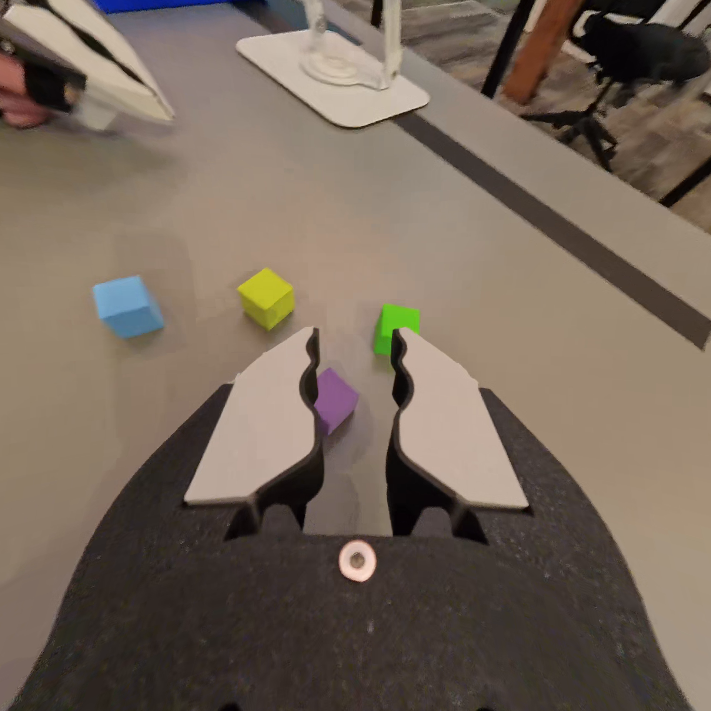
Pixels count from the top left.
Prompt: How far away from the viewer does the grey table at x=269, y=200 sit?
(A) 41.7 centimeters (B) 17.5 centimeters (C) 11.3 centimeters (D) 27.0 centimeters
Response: D

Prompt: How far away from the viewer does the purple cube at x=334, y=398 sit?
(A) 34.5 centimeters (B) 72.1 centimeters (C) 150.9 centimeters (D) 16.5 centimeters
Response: D

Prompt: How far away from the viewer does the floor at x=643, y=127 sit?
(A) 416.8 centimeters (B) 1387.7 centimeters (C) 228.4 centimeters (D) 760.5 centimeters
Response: C

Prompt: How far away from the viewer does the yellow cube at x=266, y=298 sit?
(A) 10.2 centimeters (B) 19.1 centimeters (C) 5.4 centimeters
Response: B

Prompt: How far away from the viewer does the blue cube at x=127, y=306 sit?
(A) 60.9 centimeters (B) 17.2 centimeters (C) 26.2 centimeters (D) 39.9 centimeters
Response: B

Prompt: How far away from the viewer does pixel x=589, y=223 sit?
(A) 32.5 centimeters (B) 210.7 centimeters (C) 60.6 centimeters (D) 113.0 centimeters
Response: A

